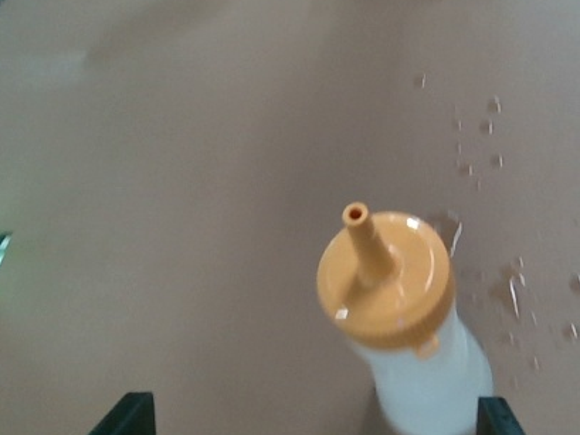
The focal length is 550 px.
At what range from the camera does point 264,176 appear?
18.84 inches

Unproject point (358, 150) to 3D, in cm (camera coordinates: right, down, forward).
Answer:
(5.8, -5.6, 45.7)

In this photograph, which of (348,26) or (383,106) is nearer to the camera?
(383,106)

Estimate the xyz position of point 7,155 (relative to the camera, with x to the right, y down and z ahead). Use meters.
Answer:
(-0.299, -0.067, 0.623)

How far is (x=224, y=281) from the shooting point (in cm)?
43.4

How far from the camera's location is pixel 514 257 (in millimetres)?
359

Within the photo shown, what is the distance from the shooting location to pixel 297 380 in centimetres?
37.0

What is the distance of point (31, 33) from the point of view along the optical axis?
755 millimetres

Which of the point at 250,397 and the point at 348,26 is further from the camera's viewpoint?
the point at 348,26

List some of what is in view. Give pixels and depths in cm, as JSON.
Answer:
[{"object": "orange nozzle cap", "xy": [382, 277], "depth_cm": 20.5}]

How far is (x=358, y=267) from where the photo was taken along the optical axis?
20.7 cm

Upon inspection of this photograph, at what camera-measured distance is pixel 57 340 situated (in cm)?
46.1

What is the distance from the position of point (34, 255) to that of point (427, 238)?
1.385 feet

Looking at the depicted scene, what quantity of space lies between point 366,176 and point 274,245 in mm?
92

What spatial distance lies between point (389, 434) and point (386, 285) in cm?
16.5

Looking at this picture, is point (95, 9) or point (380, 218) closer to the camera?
point (380, 218)

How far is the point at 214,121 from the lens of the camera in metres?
0.54

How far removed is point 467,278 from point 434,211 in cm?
6.0
